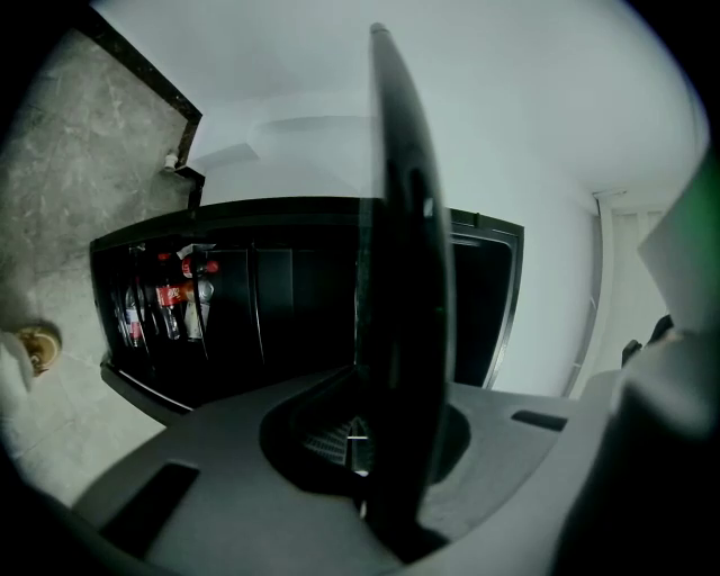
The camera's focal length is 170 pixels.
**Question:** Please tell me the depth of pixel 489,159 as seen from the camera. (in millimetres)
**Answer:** 524 mm or so.

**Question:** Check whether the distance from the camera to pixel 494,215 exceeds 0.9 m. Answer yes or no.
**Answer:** no

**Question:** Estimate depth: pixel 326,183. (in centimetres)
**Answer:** It's about 54.2 cm away.

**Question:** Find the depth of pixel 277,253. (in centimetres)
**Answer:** I'd estimate 45.9 cm.

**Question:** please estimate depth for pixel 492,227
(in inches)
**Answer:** It's roughly 7.8 in from the lens.

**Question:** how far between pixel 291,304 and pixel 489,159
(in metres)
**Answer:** Estimated: 0.980 m.

